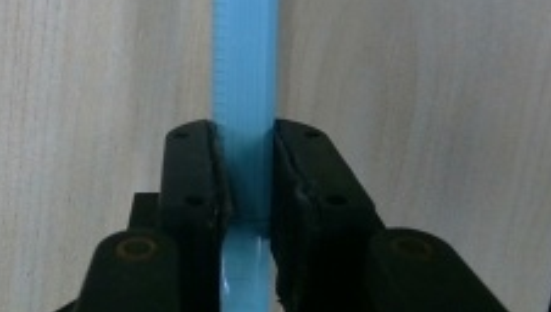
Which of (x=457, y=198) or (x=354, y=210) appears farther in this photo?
(x=457, y=198)

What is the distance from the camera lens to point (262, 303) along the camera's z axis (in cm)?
9.7

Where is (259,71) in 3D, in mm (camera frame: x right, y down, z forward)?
(-3, -14, 86)

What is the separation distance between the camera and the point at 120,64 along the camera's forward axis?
0.417ft

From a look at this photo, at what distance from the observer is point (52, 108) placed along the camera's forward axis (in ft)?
0.414

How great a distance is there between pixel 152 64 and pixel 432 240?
82mm

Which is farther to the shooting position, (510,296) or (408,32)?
(510,296)

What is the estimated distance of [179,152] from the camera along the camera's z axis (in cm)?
8.6

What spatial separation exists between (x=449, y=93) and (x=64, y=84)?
0.098 meters

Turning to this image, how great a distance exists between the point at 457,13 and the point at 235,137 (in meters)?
0.080

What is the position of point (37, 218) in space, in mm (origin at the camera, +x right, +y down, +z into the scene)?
(-62, 16, 131)

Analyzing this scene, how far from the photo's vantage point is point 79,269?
5.34 inches

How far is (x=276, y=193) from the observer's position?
0.090m

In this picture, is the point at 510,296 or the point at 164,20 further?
the point at 510,296

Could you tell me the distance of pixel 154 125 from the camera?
0.132 m

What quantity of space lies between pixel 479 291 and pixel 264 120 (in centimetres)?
4.0

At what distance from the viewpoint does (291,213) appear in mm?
81
